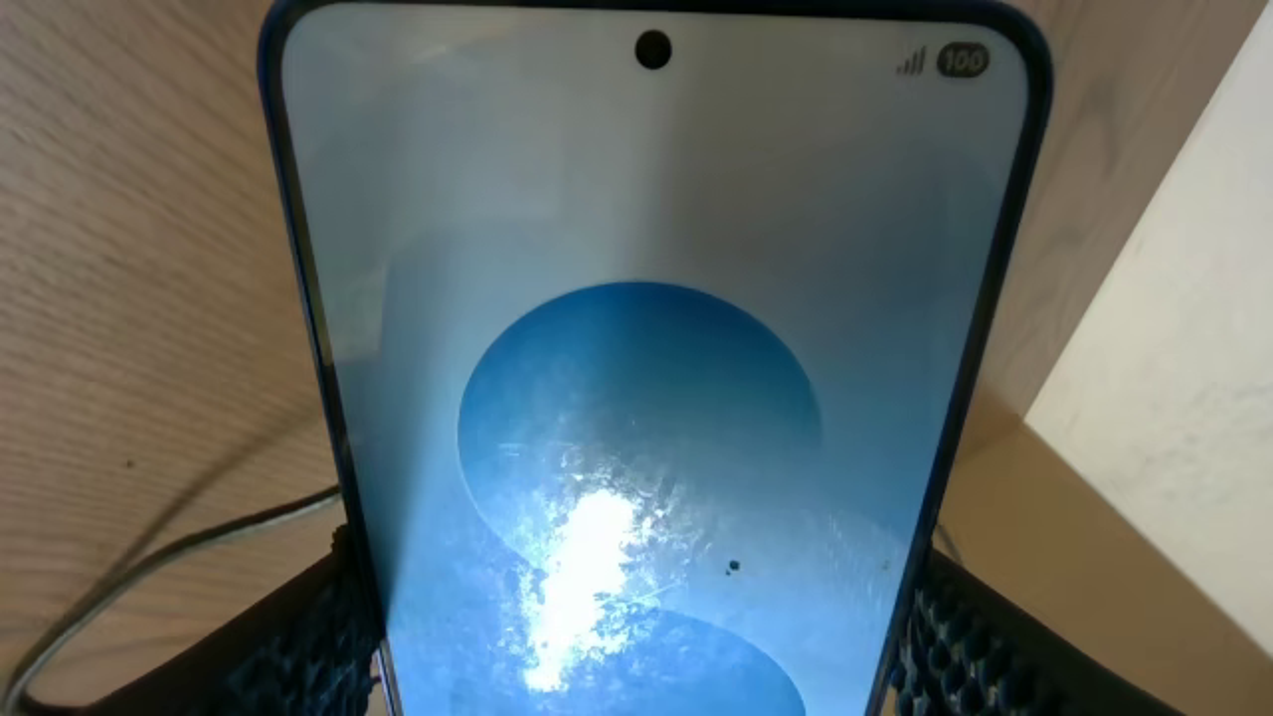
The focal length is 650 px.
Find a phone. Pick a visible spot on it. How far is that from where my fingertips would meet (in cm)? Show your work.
Where the fingertips would meet: at (635, 587), depth ≈ 9.5 cm
Phone: at (651, 207), depth ≈ 6.8 cm
Ahead = object depth - fingertip depth = 6.8 - 9.5 = -2.7 cm
Right of the fingertips ≈ 0.2 cm
Down from the fingertips ≈ -5.0 cm
Distance = √(ahead² + right² + down²) = √((-2.7)² + 0.2² + (-5.0)²) = 5.7 cm
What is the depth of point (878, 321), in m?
0.07
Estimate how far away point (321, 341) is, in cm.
7.5
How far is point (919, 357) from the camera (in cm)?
7.4
